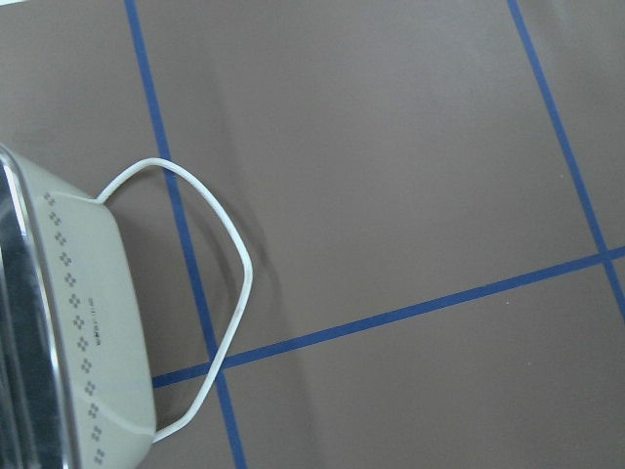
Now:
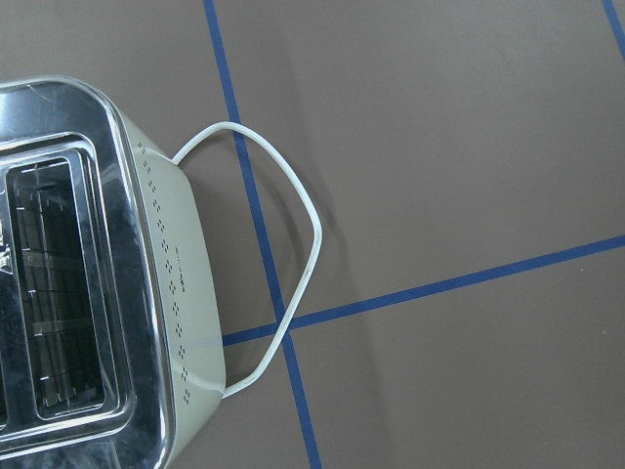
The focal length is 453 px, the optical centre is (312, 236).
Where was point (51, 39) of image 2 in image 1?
out of view
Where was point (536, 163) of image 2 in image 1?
[463, 199]
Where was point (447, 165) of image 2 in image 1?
[378, 201]
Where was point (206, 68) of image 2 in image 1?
[136, 103]
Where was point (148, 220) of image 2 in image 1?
[53, 277]
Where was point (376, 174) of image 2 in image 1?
[309, 210]
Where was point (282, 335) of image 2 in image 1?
[214, 376]
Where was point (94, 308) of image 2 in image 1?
out of view
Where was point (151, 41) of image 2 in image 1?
[79, 74]
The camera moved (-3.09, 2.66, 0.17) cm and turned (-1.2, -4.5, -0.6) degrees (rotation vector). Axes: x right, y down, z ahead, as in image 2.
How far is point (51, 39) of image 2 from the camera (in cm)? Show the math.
Match in image 1: out of view, so can't triangulate
Depth by eye ~ 46.9 cm
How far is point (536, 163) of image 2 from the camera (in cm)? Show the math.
Match in image 1: (463, 199)
Lens distortion: small
With the camera's turn undone = (463, 199) rotated by (1.2, 4.5, 0.6) degrees = (504, 190)
Parallax in x = 504 - 536 = -32 px
Pixels from centre = 504 - 312 = 192 px
Depth = (focal length * move right - pixels from centre * move ahead) / parallax = (453 * (-3.09) - 192 * 0.17) / (-32) = (-1399.77 - 32.64) / (-32) = -1432.41 / (-32) = 44.8 cm
